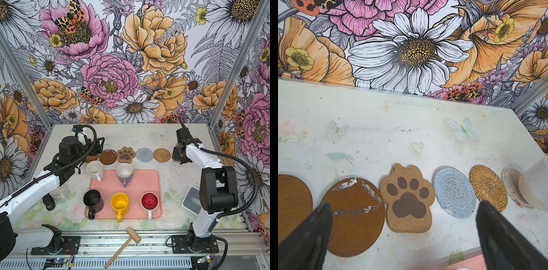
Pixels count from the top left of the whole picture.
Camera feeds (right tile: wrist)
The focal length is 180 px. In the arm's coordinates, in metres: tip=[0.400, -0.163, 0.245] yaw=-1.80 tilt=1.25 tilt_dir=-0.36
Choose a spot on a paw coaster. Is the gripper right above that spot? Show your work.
Paw coaster: pixel (406, 202)
Spot straight below the gripper: (346, 262)
Gap right in the picture ≈ 0.093 m
Gap up in the picture ≈ 0.089 m
Picture right, in the arm's axes = (cos(yaw), sin(yaw)) = (cos(-1.80), sin(-1.80)) = (-0.227, -0.974)
Picture up, in the arm's axes = (-sin(yaw), cos(yaw)) = (0.974, -0.227)
Move = gap right × picture right + gap up × picture up = 0.093 × (-0.227, -0.974) + 0.089 × (0.974, -0.227) = (0.066, -0.111) m
New position = tip + move = (0.400, -0.163) + (0.066, -0.111) = (0.466, -0.274) m
Distance to move = √(0.066² + (-0.111)²) = 0.129 m
Lined up (within 0.02 m)? 0.129 ≥ 0.02, so no
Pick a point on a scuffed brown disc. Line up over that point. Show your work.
Scuffed brown disc: pixel (355, 213)
Spot straight below the gripper: (346, 262)
Gap right in the picture ≈ 0.001 m
Gap up in the picture ≈ 0.060 m
Picture right, in the arm's axes = (cos(yaw), sin(yaw)) = (cos(-1.80), sin(-1.80)) = (-0.227, -0.974)
Picture up, in the arm's axes = (-sin(yaw), cos(yaw)) = (0.974, -0.227)
Move = gap right × picture right + gap up × picture up = 0.001 × (-0.227, -0.974) + 0.060 × (0.974, -0.227) = (0.058, -0.015) m
New position = tip + move = (0.400, -0.163) + (0.058, -0.015) = (0.458, -0.178) m
Distance to move = √(0.058² + (-0.015)²) = 0.060 m
Lined up to begin with (within 0.02 m)? 0.060 ≥ 0.02, so no
